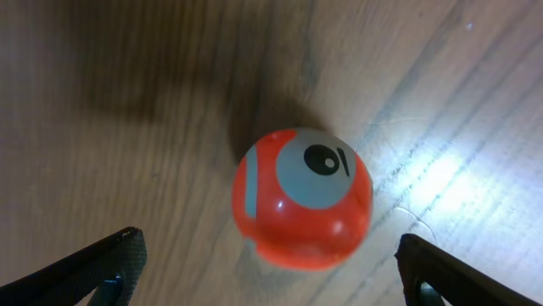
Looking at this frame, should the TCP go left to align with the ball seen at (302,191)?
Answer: no
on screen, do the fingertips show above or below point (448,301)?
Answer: above
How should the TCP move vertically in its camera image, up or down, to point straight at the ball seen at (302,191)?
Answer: up
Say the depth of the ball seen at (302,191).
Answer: 89 mm
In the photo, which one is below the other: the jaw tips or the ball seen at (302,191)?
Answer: the jaw tips
